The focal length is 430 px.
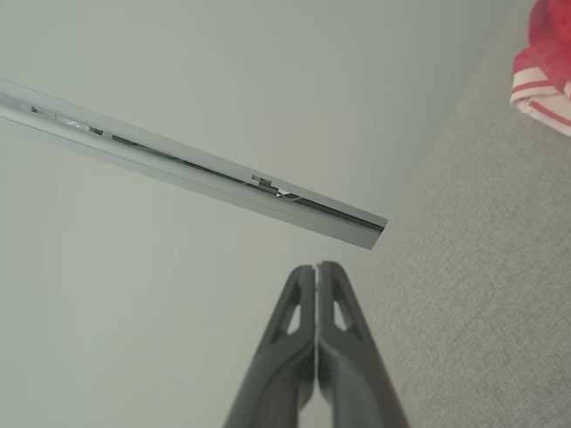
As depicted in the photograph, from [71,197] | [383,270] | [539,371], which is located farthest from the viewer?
[71,197]

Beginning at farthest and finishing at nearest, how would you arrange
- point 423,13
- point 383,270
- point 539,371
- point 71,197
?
point 71,197 → point 423,13 → point 383,270 → point 539,371

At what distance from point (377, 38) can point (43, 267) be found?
694mm

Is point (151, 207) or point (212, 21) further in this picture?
point (151, 207)

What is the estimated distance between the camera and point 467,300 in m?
0.24

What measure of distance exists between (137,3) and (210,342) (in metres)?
0.62

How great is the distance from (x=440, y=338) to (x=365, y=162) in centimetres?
48.8

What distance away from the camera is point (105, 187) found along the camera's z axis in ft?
2.41

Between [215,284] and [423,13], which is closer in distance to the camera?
[423,13]

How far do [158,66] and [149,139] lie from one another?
0.12 meters

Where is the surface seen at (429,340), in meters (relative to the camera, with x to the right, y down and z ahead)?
(0.089, 0.079, 0.258)

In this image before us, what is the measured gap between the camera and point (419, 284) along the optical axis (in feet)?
0.98

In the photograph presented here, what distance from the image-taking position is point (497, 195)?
0.810ft

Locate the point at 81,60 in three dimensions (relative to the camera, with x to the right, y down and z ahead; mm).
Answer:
(-292, -219, 649)

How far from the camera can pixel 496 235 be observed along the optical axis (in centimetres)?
23.3

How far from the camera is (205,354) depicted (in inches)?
35.58

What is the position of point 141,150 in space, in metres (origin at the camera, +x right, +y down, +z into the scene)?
(-0.229, -0.100, 0.714)

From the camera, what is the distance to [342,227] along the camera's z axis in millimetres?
771

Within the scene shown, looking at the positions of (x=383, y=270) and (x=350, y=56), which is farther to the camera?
(x=350, y=56)

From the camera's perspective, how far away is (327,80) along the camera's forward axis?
2.130ft

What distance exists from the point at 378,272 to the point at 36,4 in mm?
585

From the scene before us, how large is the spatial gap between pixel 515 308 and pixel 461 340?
1.60 inches

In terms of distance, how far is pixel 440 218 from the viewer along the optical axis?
30.7 cm
